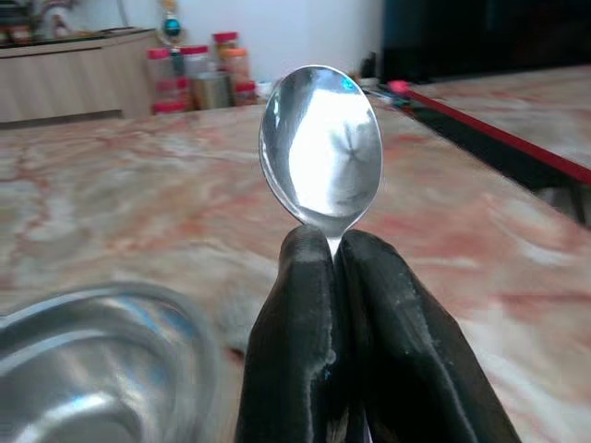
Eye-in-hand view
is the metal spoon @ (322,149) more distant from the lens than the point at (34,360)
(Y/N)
N
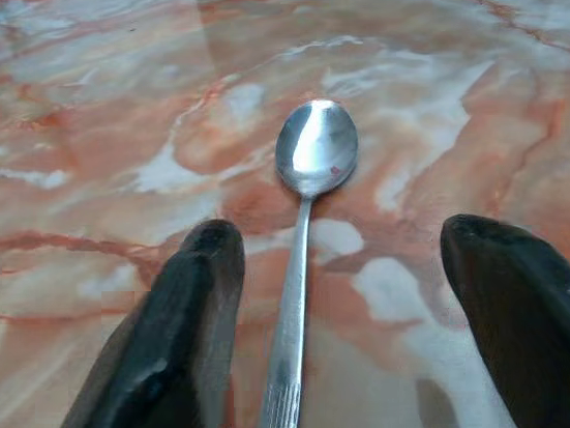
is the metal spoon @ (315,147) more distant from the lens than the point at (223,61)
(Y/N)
N
